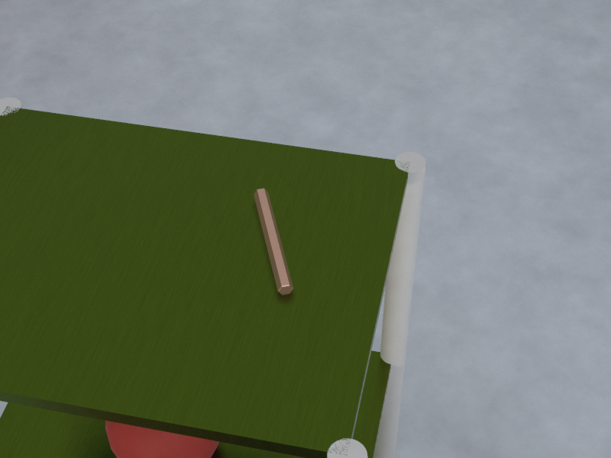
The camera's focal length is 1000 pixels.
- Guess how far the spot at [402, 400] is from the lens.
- 103.4 cm
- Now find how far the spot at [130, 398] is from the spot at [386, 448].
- 40.8 cm
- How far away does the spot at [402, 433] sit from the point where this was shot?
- 100.6 cm
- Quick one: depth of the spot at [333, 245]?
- 60.5 cm
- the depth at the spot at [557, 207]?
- 123.1 cm
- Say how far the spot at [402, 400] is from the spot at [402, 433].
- 4.0 cm
